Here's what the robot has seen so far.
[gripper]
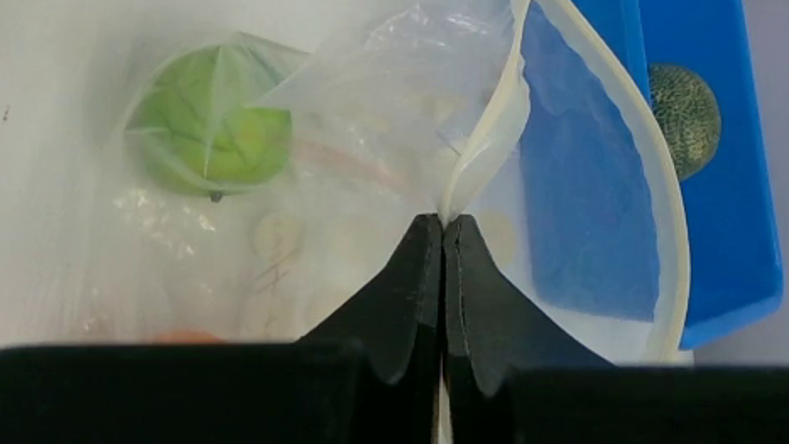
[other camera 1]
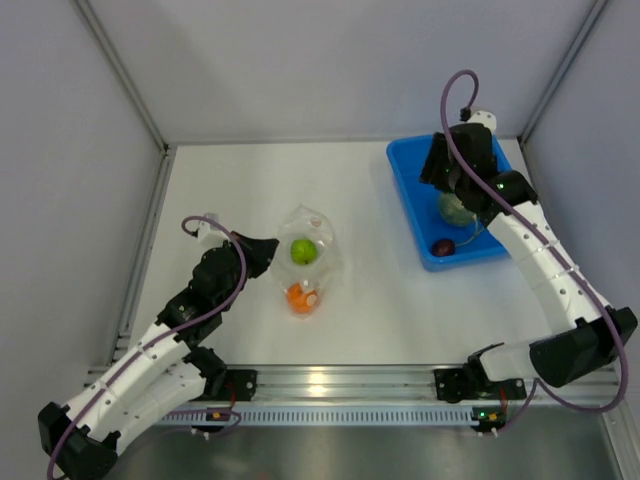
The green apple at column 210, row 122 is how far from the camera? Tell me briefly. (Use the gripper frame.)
Close to 28.3 cm.
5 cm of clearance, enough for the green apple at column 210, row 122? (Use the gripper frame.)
nope
